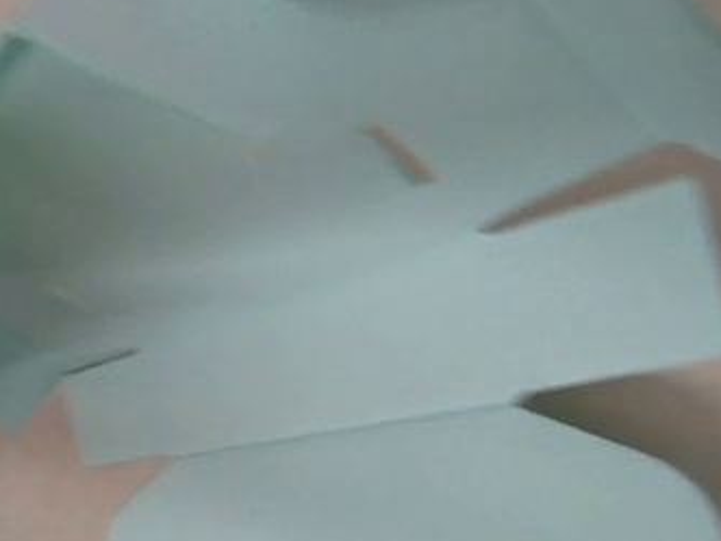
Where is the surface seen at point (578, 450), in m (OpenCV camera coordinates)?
(0.050, 0.042, 0.205)

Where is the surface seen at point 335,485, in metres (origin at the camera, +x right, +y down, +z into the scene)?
(-0.008, 0.062, 0.246)

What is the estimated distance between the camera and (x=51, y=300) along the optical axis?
10.81 inches

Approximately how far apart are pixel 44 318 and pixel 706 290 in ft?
0.673

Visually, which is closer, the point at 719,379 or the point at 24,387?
the point at 719,379

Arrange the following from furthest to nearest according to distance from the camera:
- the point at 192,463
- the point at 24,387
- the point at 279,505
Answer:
the point at 24,387
the point at 192,463
the point at 279,505

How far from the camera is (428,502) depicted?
227mm

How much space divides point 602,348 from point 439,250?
0.049m

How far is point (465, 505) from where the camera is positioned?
0.221 metres

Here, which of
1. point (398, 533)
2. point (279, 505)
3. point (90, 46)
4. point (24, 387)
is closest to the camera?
point (90, 46)

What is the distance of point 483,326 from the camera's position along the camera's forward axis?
22.0 centimetres

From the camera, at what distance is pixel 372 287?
0.240 metres

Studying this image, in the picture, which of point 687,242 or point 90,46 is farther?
point 687,242

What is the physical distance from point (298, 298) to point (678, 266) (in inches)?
4.20

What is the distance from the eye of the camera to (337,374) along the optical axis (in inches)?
9.68

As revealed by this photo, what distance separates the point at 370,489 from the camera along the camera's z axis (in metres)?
0.238

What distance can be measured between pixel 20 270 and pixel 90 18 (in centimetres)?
14.5

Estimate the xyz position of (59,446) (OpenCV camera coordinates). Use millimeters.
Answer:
(-119, 70, 327)

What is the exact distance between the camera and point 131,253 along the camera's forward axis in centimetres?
25.0

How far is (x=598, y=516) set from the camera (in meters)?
0.201

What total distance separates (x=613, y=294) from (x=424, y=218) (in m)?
0.050

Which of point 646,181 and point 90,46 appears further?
point 646,181
